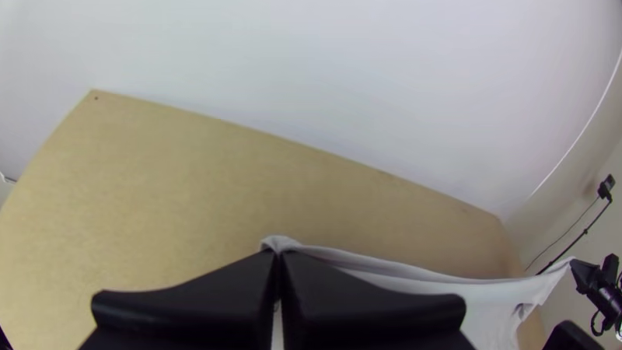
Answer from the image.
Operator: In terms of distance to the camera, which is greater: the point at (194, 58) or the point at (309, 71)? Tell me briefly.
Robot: The point at (309, 71) sits farther back.
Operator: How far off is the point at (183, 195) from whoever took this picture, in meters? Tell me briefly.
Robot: The camera is 0.289 metres from the point at (183, 195).
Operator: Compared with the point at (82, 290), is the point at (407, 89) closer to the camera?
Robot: no
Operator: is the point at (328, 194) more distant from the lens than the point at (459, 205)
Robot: no
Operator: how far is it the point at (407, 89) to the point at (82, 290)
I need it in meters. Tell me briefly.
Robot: roughly 0.553 metres
